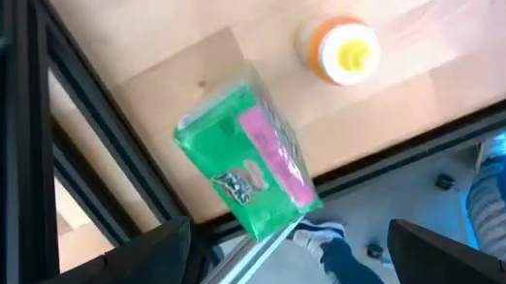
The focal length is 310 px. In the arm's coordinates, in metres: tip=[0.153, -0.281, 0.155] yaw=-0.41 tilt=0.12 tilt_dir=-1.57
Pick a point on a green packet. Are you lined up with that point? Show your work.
Green packet: pixel (235, 139)
Where the gripper would land: (276, 179)
Error right in the image ≈ -0.018 m
Error up in the image ≈ 0.019 m
Image right, in the arm's axes = (cos(yaw), sin(yaw)) = (cos(-0.41), sin(-0.41)) = (0.917, -0.399)
Image up, in the arm's axes = (-sin(yaw), cos(yaw)) = (0.399, 0.917)
Move = error right × image right + error up × image up = -0.018 × (0.917, -0.399) + 0.019 × (0.399, 0.917) = (-0.009, 0.025) m
Goal = tip + move = (0.153, -0.281) + (-0.009, 0.025) = (0.144, -0.256) m
Distance to move = √((-0.009)² + 0.025²) = 0.027 m
Lined up (within 0.02 m)? 0.027 ≥ 0.02, so no
